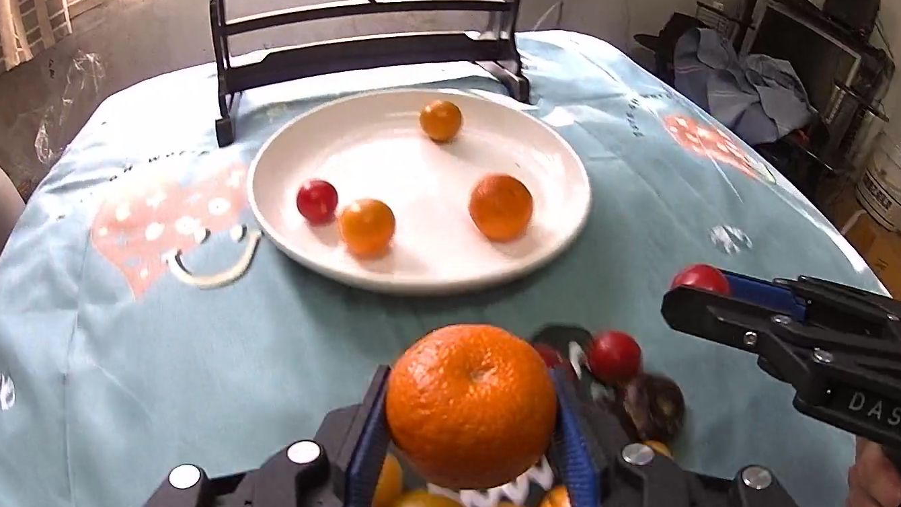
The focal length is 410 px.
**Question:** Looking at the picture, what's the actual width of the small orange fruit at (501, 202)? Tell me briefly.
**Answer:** Somewhere near 4.3 centimeters.

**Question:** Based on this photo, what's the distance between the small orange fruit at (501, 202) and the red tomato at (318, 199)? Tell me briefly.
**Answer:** roughly 12.2 centimeters

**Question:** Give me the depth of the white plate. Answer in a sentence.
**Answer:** I'd estimate 35.2 centimeters.

